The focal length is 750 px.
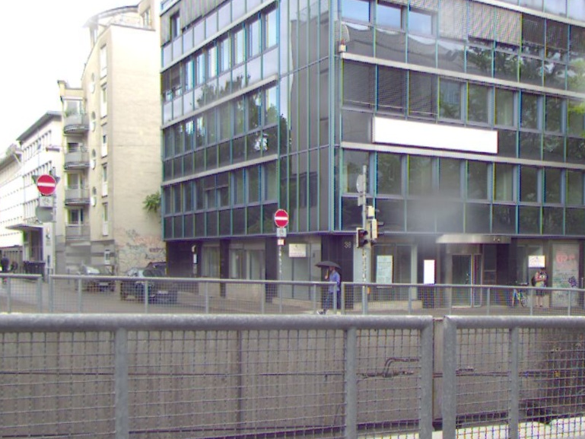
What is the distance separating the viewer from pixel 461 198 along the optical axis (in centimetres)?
3085

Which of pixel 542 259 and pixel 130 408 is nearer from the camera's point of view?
pixel 130 408

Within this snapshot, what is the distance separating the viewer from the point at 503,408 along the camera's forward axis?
48.3ft

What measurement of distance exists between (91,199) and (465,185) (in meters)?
30.8

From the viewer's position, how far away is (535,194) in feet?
109

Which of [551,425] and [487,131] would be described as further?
[487,131]

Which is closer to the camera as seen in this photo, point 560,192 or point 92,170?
point 560,192

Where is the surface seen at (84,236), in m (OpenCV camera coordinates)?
(-16.28, 1.32, 58.85)

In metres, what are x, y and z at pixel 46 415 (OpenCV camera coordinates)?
(-3.39, 2.59, 10.17)

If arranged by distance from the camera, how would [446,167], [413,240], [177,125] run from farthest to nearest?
[177,125], [446,167], [413,240]

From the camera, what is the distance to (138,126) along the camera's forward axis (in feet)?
178

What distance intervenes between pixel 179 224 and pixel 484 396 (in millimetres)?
27738

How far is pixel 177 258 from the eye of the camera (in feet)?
141

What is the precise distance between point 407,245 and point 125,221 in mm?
28428

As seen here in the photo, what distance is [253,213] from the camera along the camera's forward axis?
26.4m

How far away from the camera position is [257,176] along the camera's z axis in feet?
106

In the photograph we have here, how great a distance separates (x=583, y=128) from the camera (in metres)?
31.2

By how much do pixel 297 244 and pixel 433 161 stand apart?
6.28m

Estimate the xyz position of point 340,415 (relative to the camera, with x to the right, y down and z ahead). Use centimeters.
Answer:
(84, 326, 1277)

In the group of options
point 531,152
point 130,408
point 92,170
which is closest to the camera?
point 130,408

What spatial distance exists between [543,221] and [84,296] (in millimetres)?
26531

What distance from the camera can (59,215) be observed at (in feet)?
205

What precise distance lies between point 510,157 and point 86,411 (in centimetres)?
2567
